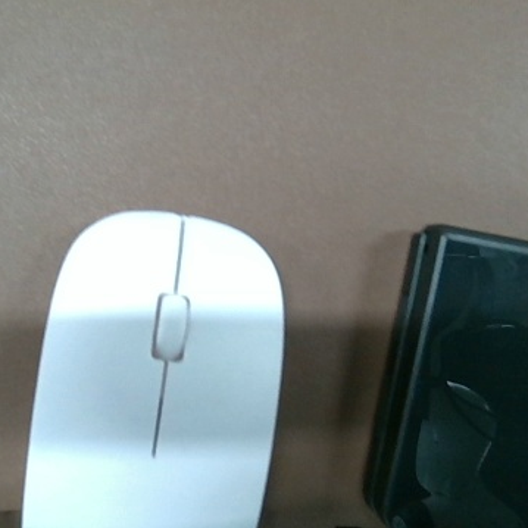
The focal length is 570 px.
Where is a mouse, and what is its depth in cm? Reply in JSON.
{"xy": [159, 375], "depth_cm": 14.1}
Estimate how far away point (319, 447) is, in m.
0.167
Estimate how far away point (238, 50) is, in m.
0.148
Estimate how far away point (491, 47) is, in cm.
15.5
